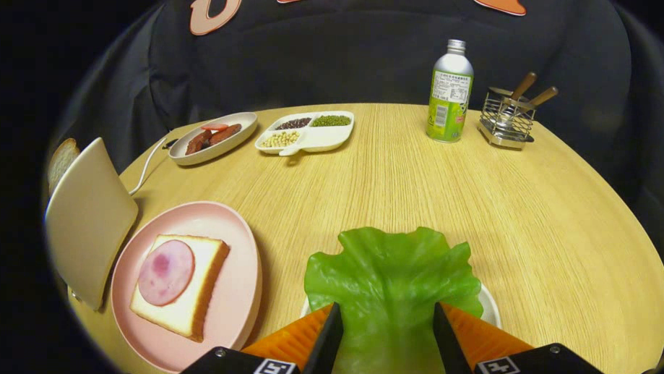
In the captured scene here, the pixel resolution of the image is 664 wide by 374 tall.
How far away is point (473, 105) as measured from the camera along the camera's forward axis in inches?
21.60

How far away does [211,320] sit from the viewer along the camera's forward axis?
0.462 ft

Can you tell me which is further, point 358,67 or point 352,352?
point 358,67

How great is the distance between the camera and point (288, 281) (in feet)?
0.57

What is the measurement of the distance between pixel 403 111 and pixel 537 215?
397 millimetres

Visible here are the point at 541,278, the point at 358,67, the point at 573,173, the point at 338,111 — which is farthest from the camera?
the point at 358,67

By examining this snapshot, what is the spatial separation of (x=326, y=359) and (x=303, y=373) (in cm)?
2.6

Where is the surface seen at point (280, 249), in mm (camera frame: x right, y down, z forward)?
(-49, 63, 206)

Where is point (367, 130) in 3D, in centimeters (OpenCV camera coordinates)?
(6.1, -12.0, 42.3)

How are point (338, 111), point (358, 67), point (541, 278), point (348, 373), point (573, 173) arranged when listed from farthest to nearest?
1. point (358, 67)
2. point (338, 111)
3. point (573, 173)
4. point (541, 278)
5. point (348, 373)

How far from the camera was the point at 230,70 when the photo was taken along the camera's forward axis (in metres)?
0.66

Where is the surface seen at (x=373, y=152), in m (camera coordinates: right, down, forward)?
(0.061, -0.060, 0.348)

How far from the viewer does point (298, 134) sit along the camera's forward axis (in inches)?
15.53

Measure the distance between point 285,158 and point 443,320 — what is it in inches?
12.76

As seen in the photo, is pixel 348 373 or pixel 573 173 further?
pixel 573 173

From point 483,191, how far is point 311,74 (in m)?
0.58

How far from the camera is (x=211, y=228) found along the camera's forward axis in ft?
0.75

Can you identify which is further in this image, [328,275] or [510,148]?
[510,148]

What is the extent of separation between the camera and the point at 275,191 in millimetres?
292

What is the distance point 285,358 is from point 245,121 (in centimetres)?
52.9

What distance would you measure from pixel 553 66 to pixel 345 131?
655 millimetres

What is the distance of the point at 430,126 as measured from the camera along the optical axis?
358mm

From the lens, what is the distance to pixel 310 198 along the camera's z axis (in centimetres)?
26.9
